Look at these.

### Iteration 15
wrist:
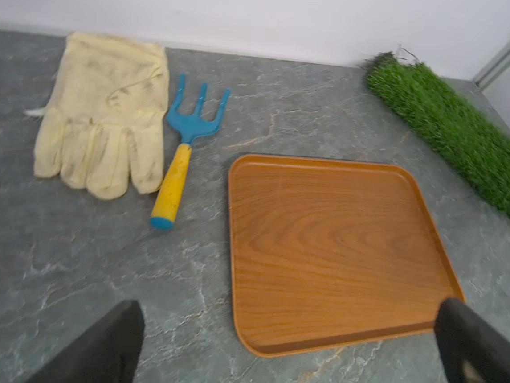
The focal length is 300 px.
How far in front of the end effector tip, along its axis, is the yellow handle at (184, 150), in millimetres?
270 mm.

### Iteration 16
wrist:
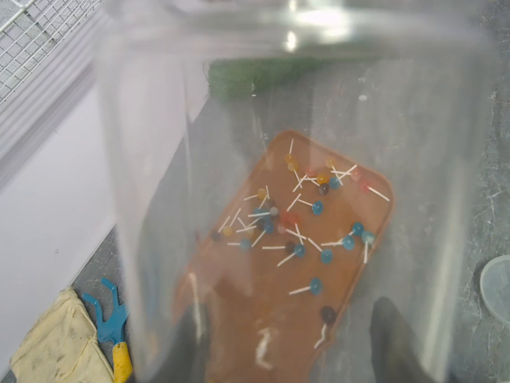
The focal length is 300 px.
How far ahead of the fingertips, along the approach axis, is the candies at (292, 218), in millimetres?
235 mm.

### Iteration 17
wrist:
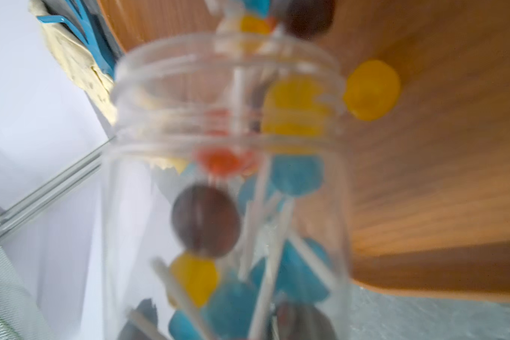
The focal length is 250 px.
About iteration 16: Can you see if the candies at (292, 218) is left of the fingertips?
No.
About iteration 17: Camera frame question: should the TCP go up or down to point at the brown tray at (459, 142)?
Up.
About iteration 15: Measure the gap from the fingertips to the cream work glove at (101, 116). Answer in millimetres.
370 mm.
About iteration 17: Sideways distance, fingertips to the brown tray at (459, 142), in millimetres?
Right 67 mm.
